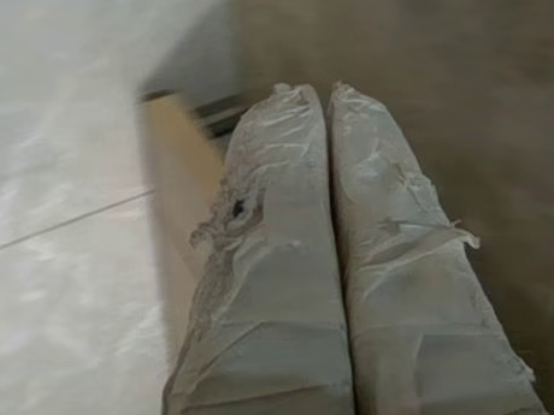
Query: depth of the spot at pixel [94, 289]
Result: around 108.4 cm
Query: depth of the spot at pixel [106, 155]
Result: around 93.7 cm
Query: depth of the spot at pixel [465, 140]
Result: around 57.0 cm
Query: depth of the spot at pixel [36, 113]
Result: around 84.9 cm
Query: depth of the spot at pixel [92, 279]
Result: around 106.7 cm
